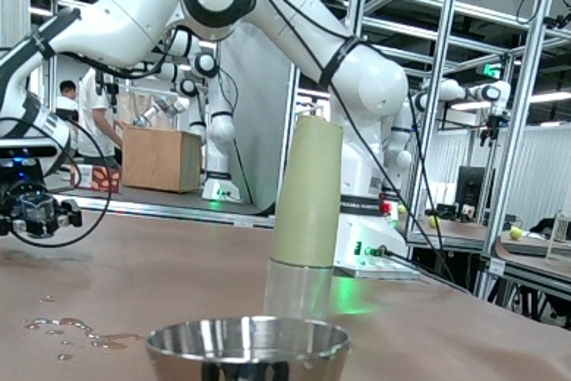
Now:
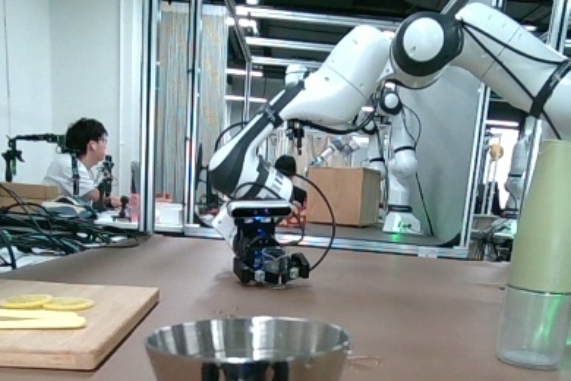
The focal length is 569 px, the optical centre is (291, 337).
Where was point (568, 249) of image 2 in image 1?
[323, 224]
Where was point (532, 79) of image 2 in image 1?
[321, 50]
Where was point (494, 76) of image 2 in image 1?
[286, 41]
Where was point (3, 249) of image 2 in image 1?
out of view
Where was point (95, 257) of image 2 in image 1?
out of view
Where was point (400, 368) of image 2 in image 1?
hidden
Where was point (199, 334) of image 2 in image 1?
moved
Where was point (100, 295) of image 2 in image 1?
out of view
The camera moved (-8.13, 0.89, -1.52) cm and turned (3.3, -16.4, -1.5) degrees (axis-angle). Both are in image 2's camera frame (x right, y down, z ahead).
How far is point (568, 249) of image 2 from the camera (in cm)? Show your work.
Same point in image 1: (323, 224)
Lens distortion: small
With the camera's turn undone = (323, 224) rotated by (-3.3, 16.4, 1.5) degrees = (495, 255)
Shift in x = 495 - 568 = -73 px
Pixels from centre = 495 - 291 = 204 px
Depth = (focal length · move right - pixels from centre · move ahead) / shift = (569 · (-8.13) - 204 · (-1.52)) / (-73) = (-4625.97 - (-310.08)) / (-73) = -4315.89 / (-73) = 59.1 cm
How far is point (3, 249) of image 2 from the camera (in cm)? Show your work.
Same point in image 1: out of view, so can't triangulate
Depth ≈ 121.2 cm
